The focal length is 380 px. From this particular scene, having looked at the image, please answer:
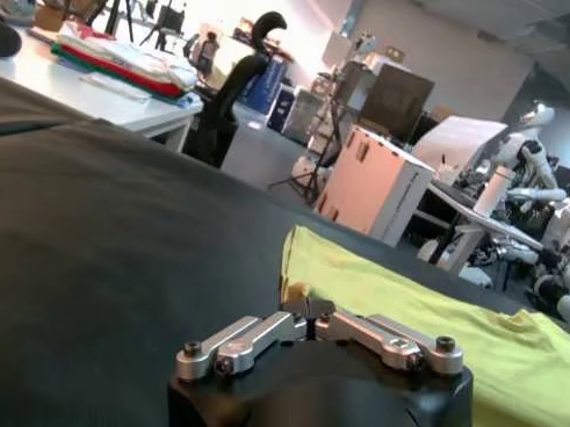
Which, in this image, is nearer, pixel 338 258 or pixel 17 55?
pixel 338 258

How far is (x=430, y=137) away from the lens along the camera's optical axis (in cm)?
297.0

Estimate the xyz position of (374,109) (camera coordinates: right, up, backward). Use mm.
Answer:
(527, 610, -2232)

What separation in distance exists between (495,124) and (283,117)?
4.402 meters

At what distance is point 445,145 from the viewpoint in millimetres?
2644

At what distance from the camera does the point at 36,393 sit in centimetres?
18.0

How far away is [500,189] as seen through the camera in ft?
4.529

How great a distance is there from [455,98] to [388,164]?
670.4 cm

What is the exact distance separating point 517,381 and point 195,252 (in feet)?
1.151

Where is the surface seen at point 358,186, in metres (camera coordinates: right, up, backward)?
(0.287, 0.107, -1.490)

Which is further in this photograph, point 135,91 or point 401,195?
point 401,195

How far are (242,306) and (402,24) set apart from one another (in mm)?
7497

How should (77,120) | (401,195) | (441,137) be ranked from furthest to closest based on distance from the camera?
(441,137)
(401,195)
(77,120)

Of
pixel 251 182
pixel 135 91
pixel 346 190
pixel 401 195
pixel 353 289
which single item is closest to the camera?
pixel 353 289

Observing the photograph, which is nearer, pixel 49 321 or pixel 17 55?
pixel 49 321

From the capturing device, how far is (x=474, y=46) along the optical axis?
6.726 metres

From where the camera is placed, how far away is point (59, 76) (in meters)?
0.702

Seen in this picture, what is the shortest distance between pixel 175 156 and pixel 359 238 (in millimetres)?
295

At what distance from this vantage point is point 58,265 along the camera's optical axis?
0.857 ft

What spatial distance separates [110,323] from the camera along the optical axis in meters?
0.237

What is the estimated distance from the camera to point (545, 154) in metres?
2.569

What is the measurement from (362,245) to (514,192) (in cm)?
249.2

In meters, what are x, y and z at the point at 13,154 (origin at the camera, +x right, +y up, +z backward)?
(-0.260, 0.056, -0.367)
